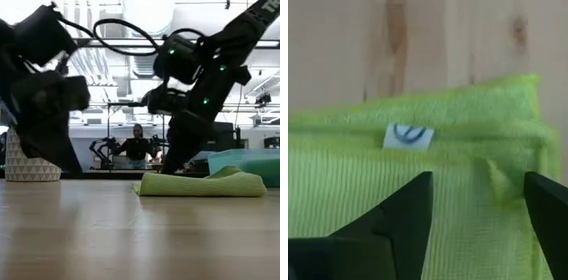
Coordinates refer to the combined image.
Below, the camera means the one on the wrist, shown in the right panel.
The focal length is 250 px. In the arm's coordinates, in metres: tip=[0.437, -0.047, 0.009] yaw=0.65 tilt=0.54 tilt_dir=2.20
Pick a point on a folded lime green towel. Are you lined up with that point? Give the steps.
Folded lime green towel: at (377, 186)
Going straight down, the gripper lands at: (482, 182)
Offset right in the image ~ -0.049 m
Offset up in the image ~ -0.003 m
Image right, in the arm's axes = (cos(yaw), sin(yaw)) = (cos(0.65), sin(0.65)) = (0.796, 0.605)
Image up, in the arm's axes = (-sin(yaw), cos(yaw)) = (-0.605, 0.796)
Move = offset right * image right + offset up * image up = -0.049 * (0.796, 0.605) + (-0.003) * (-0.605, 0.796) = (-0.037, -0.032) m
Target = tip + move = (0.437, -0.047) + (-0.037, -0.032) = (0.400, -0.079) m
Length of the move = sqrt((-0.037)**2 + (-0.032)**2) = 0.049 m
Lined up (within 0.02 m)? 0.049 >= 0.02, so no
